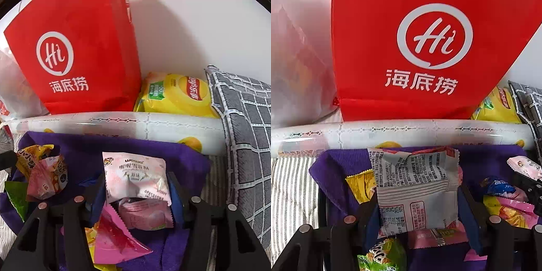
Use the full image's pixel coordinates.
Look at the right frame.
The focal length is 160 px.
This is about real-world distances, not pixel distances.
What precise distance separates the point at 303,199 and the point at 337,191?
0.06m

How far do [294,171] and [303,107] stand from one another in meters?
0.09

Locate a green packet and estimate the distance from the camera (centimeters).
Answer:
(381, 268), 10.2 centimeters

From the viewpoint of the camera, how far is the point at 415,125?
20.7cm

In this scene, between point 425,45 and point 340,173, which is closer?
point 425,45

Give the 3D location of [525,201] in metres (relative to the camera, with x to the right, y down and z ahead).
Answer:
(0.185, 0.102, 0.184)

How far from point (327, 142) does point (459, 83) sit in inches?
7.40

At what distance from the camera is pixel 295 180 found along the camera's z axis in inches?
7.18

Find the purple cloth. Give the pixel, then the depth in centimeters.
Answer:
(338, 167), 18.3 centimeters

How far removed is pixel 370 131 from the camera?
19.2 centimetres

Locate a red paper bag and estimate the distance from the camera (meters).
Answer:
(424, 45), 0.157 meters

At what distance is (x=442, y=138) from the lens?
213 millimetres

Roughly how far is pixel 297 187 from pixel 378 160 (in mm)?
167

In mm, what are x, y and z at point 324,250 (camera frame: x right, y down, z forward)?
(-45, 58, 59)

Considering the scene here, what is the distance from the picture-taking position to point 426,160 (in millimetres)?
104

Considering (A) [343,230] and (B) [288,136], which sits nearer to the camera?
(A) [343,230]

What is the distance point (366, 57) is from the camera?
0.17 metres

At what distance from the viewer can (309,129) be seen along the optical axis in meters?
0.18

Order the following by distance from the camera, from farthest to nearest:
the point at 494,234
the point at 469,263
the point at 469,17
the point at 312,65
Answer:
the point at 312,65
the point at 469,263
the point at 469,17
the point at 494,234

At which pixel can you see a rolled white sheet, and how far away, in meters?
(372, 136), 0.192 meters

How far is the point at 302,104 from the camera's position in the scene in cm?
18.7
